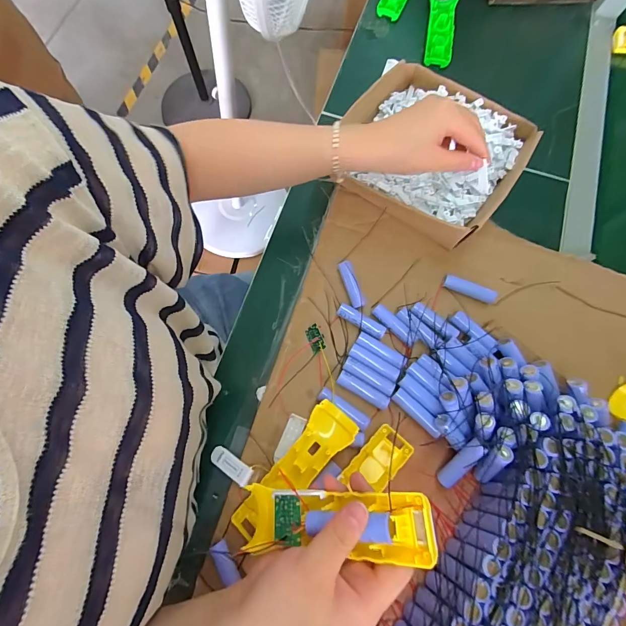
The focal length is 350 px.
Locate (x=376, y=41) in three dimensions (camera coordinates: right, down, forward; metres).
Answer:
(0.111, -0.490, 0.619)

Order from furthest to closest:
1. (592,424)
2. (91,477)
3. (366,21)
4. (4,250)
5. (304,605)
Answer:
(366,21), (592,424), (304,605), (91,477), (4,250)

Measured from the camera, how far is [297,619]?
23.2cm

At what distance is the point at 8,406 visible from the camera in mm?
171

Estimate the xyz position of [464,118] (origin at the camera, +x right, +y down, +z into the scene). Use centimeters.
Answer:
(14.7, -19.2, 34.5)

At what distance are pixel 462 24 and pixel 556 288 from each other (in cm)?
58.9

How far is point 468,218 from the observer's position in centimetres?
49.5

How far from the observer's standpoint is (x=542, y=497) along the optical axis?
356 mm

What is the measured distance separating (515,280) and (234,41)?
148.5cm

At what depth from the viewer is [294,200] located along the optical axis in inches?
21.40

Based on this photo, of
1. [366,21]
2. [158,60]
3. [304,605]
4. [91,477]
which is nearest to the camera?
[91,477]

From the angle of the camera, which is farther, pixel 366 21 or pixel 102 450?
pixel 366 21

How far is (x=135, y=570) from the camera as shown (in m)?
0.233

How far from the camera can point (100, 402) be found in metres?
0.214

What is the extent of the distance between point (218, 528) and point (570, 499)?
0.355 meters

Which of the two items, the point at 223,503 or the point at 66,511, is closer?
the point at 66,511

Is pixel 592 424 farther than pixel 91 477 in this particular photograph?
Yes

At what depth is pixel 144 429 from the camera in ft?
0.793

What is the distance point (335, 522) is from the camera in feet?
0.811

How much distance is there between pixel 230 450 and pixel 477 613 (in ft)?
0.912

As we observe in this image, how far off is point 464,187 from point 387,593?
48.3cm

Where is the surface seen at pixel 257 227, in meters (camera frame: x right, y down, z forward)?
(-0.192, -0.294, 1.163)

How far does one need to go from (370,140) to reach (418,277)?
204 mm
